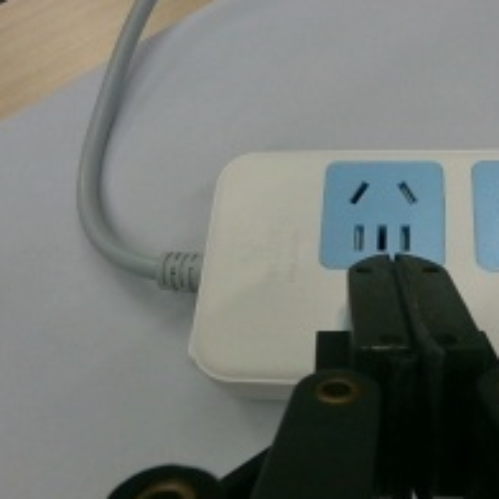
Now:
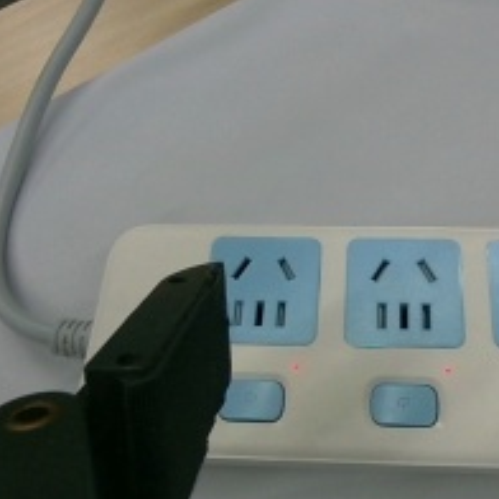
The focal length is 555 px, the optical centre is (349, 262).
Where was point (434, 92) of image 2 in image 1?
out of view
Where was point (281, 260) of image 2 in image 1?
[401, 185]
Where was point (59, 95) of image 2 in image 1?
[144, 40]
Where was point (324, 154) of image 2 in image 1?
[423, 89]
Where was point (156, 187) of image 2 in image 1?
[249, 126]
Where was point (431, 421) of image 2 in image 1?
out of view
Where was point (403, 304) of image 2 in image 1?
out of view
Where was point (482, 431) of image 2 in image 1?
out of view
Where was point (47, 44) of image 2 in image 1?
out of view
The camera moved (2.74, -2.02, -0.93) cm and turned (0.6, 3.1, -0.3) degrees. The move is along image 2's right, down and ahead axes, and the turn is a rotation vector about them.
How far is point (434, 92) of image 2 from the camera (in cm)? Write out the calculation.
Match in image 1: out of view, so can't triangulate
Depth by eye ≈ 23.4 cm
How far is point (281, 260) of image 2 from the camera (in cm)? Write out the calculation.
Match in image 1: (401, 185)
Lens distortion: small
Without the rotation = (401, 185) rotated by (-0.6, -3.1, 0.3) degrees = (371, 191)
Parallax in x = 371 − 281 = 90 px
Pixels from centre = 371 − 349 = 22 px
Depth = (focal length × move right − pixels from centre × move ahead) ÷ parallax = (555 × 2.74 − 22 × (-0.93)) ÷ 90 = (1520.7 − (-20.46)) ÷ 90 = 1541.16 ÷ 90 = 17.1 cm
